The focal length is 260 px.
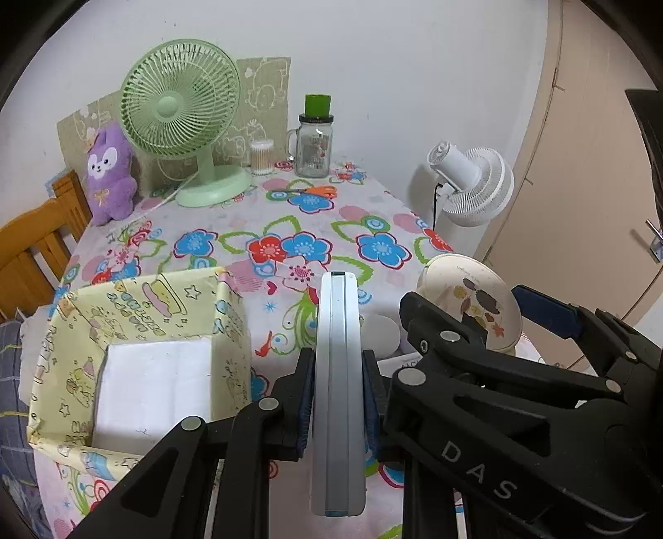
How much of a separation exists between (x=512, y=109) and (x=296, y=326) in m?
1.193

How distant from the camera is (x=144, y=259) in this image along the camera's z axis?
321mm

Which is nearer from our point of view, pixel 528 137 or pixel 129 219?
pixel 129 219

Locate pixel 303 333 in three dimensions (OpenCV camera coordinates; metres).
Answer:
(-0.032, 0.047, 0.267)

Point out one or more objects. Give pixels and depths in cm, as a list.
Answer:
- cotton-swab tub [262,156]: 49.7 cm
- flat silver-grey case [338,393]: 9.5 cm
- white block [153,390]: 19.2 cm
- yellow cartoon-print box [137,331]: 20.2 cm
- green fan [182,120]: 26.9 cm
- white floor fan [473,182]: 64.2 cm

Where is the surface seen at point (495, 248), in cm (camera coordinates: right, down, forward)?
(86.8, -22.3, 115.7)

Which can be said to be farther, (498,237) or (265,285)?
(498,237)

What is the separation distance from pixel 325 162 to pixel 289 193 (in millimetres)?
116

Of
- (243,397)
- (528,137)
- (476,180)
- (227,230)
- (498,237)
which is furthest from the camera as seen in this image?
(498,237)

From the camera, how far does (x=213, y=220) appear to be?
397mm

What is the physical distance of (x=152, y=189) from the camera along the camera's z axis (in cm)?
48.2

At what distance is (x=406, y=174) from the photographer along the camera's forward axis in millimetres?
791

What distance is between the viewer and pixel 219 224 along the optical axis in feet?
1.272

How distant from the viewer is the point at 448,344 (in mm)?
73

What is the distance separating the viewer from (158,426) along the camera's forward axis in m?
0.171

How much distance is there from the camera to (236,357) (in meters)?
0.170

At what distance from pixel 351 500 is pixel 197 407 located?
185 millimetres

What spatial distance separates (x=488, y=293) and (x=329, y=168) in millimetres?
487
